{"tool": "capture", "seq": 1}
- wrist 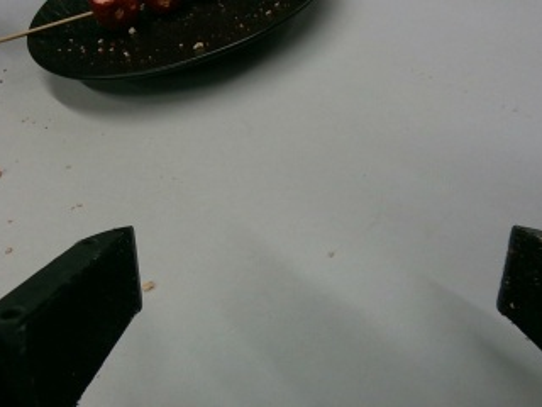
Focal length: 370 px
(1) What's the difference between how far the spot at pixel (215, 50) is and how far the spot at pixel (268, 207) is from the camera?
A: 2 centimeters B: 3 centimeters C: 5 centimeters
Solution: B
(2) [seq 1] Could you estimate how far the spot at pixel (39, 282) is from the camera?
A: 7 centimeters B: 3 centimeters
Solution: A
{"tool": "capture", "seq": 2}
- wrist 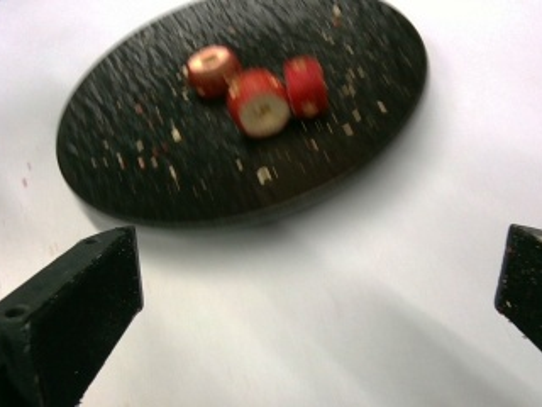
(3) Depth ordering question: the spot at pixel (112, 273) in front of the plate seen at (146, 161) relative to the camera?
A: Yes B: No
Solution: A
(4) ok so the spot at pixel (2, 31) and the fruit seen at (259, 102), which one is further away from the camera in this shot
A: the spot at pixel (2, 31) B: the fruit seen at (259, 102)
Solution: A
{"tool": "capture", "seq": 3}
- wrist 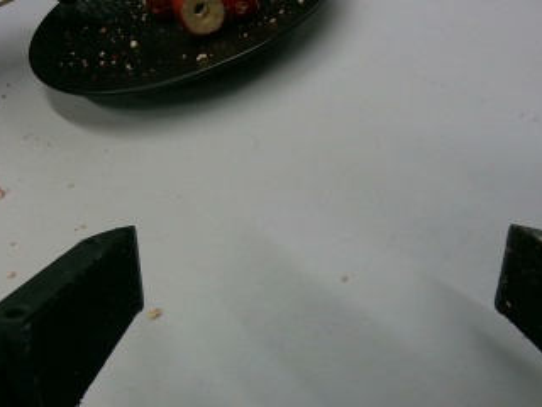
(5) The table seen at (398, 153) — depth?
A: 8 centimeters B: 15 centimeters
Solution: B
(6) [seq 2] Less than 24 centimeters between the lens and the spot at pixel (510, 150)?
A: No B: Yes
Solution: B
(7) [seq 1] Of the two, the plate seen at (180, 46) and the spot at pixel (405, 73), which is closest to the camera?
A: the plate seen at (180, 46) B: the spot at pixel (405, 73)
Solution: B
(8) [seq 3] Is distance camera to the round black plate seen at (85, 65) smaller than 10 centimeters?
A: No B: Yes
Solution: A
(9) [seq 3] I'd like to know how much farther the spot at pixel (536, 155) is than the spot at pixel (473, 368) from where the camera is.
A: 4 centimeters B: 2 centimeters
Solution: A
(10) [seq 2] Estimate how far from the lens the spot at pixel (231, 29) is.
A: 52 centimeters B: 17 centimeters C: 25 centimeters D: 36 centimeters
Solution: C
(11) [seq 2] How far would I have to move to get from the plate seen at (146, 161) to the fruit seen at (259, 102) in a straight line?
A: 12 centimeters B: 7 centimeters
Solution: B
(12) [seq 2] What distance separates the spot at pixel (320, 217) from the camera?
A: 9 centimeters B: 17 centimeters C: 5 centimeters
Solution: B
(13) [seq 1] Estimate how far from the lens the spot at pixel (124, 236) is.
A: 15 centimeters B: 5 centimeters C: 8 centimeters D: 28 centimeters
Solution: C
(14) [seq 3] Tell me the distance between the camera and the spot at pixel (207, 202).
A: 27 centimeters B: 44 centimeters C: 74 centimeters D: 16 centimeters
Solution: D
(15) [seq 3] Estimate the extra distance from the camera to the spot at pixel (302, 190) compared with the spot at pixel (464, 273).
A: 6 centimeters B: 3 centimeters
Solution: B
